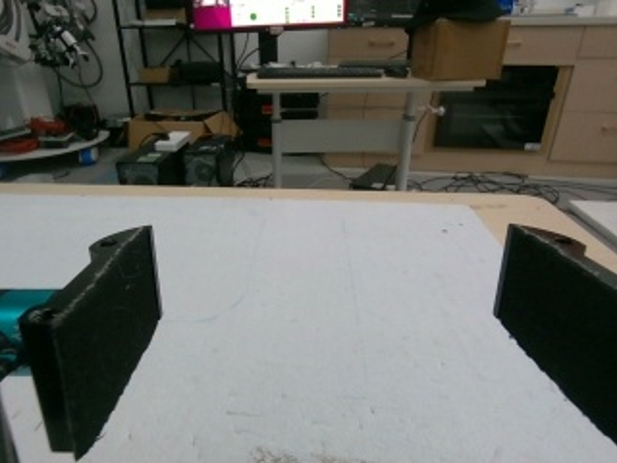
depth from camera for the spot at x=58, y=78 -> 306.0 cm
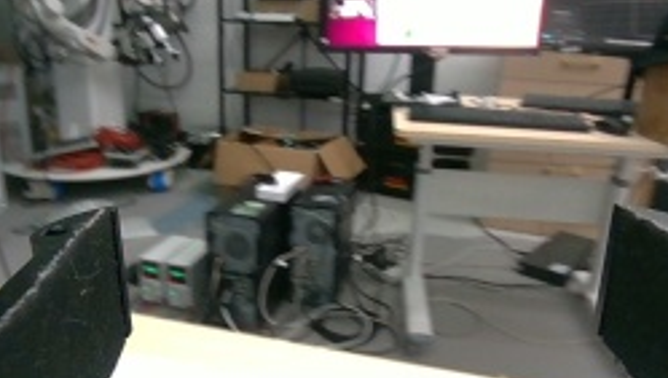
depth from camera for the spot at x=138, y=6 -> 299.1 cm
